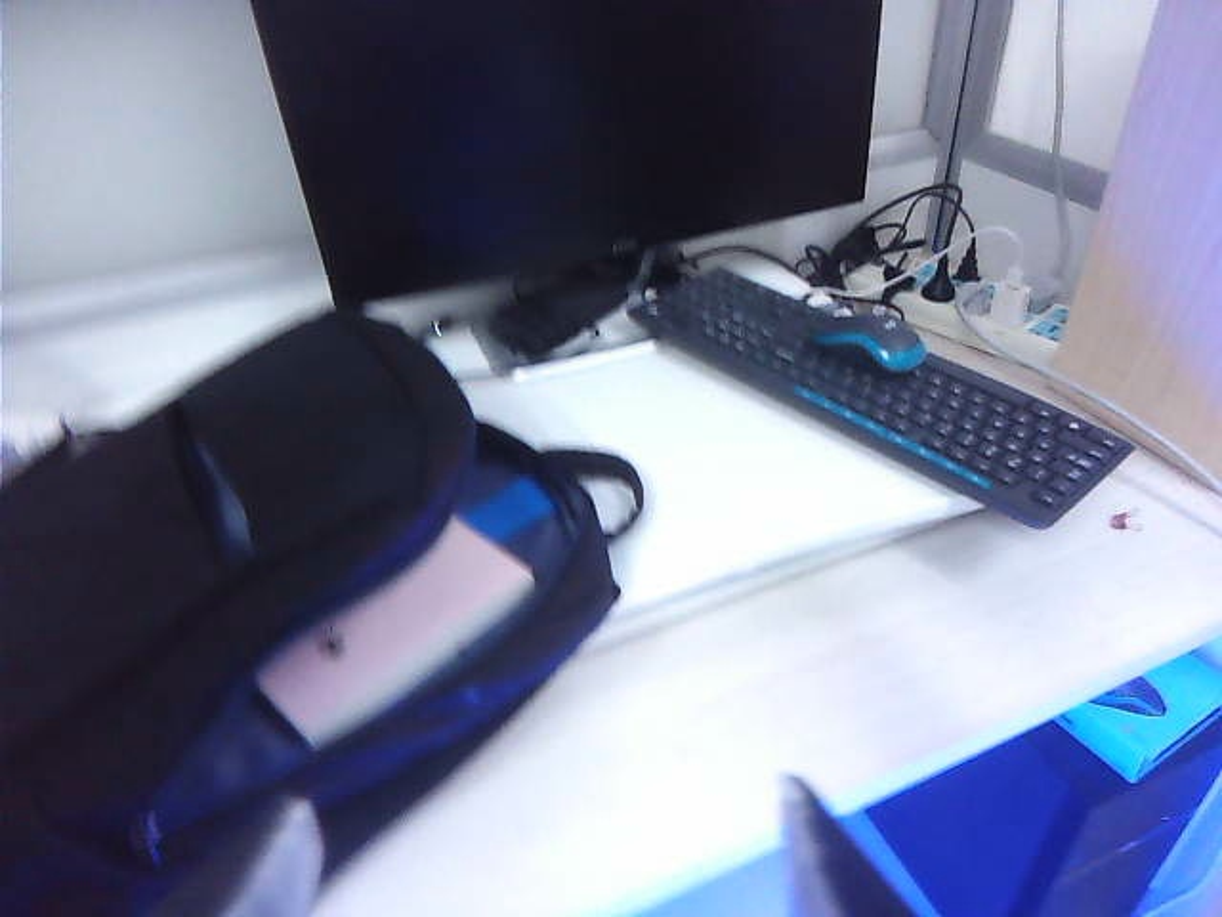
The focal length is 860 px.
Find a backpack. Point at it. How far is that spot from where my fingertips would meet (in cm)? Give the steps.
Where the fingertips would meet: at (542, 808), depth ≈ 9.5 cm
Backpack: at (184, 545), depth ≈ 47.0 cm
Ahead = object depth - fingertip depth = 47.0 - 9.5 = 37.5 cm
Right of the fingertips ≈ -23.0 cm
Down from the fingertips ≈ 0.8 cm
Distance = sqrt(ahead^2 + right^2 + down^2) = sqrt(37.5^2 + (-23.0)^2 + 0.8^2) = 44.0 cm
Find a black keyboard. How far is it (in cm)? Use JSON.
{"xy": [961, 428], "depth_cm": 68.9}
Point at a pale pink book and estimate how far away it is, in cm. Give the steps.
Pixel: (346, 669)
Edge pixels: (287, 716), (503, 550)
Span in pixels = sqrt((503 - 287)^2 + (716 - 550)^2) = 272 px
Real span ≈ 16.0 cm
Distance from the camera = focal length * real span / span in pixels = 860 * 16.0 / 272 = 50.6 cm
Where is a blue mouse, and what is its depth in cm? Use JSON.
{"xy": [884, 339], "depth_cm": 73.7}
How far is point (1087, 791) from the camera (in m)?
0.845
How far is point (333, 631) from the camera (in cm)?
51.2
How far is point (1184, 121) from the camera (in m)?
0.679
